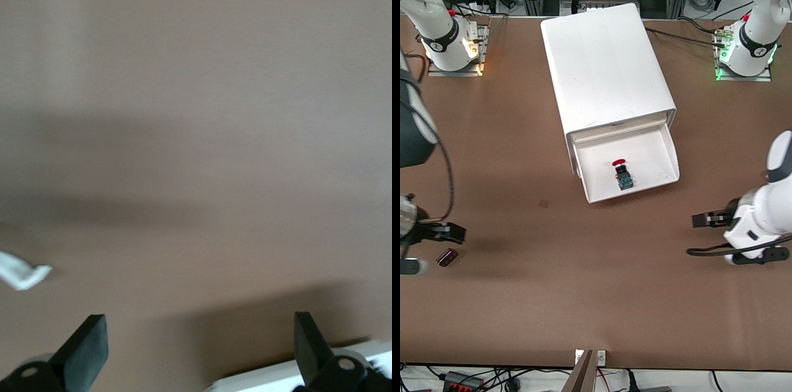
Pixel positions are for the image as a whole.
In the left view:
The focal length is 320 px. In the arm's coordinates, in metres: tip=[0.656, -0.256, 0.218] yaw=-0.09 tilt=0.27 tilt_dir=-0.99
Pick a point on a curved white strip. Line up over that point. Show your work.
Curved white strip: at (3, 266)
Spot straight below the gripper: (181, 198)
Gap right in the picture ≈ -0.200 m
Gap up in the picture ≈ -0.060 m
Picture right, in the arm's axes = (cos(yaw), sin(yaw)) = (cos(-0.09), sin(-0.09)) = (0.996, -0.090)
Picture up, in the arm's axes = (-sin(yaw), cos(yaw)) = (0.090, 0.996)
Move = gap right · picture right + gap up · picture up = -0.200 · (0.996, -0.090) + (-0.060) · (0.090, 0.996) = (-0.205, -0.042) m
New position = tip + move = (0.656, -0.256) + (-0.205, -0.042) = (0.451, -0.298) m
Distance to move = √((-0.205)² + (-0.042)²) = 0.209 m
Already lined up (within 0.02 m)? 0.209 ≥ 0.02, so no
